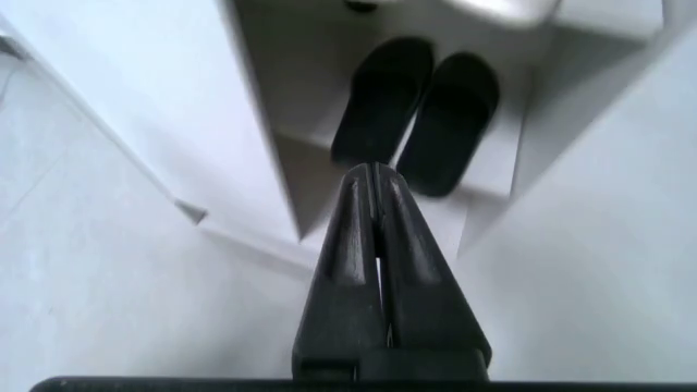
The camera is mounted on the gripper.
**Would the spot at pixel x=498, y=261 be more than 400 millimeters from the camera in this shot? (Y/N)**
Y.

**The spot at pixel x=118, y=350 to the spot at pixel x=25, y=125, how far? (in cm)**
The distance is about 75.2 centimeters.

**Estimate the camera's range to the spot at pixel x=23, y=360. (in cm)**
Somewhere near 73.2 centimeters.

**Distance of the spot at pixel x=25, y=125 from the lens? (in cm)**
103.0 centimeters from the camera.

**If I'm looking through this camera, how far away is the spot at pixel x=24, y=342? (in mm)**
Its depth is about 749 millimeters.

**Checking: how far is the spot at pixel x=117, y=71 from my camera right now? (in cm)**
Depth: 32.0 centimeters.

